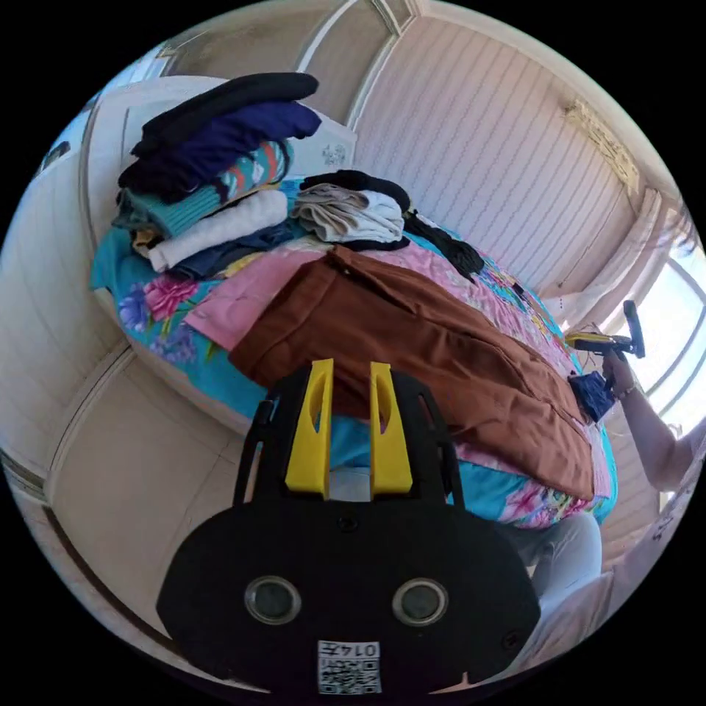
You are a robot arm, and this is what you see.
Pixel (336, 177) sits 393 mm from the camera.
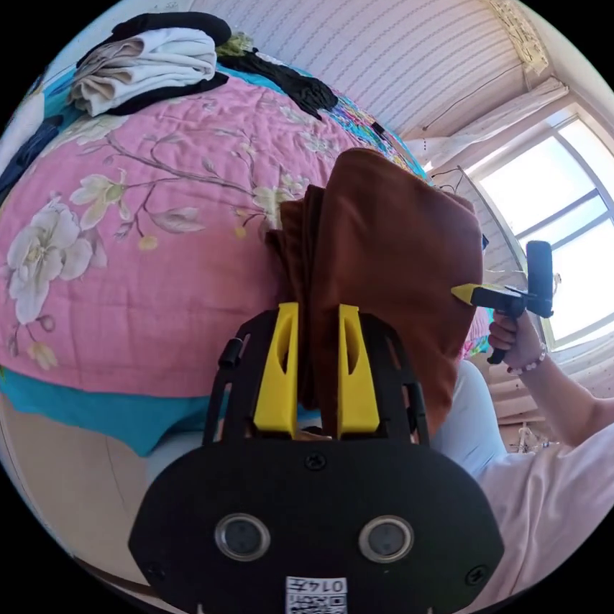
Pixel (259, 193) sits 245 mm from the camera.
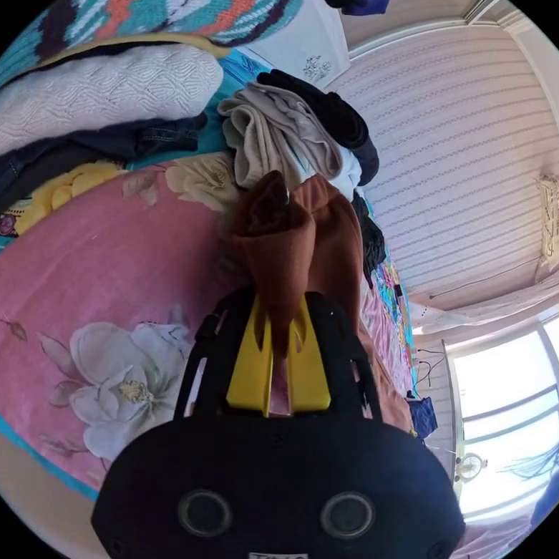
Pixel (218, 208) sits 232 mm from the camera.
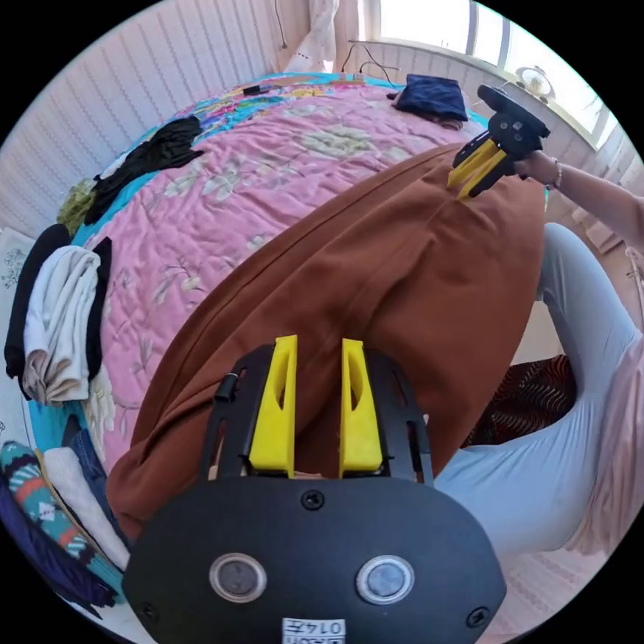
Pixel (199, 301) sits 247 mm from the camera.
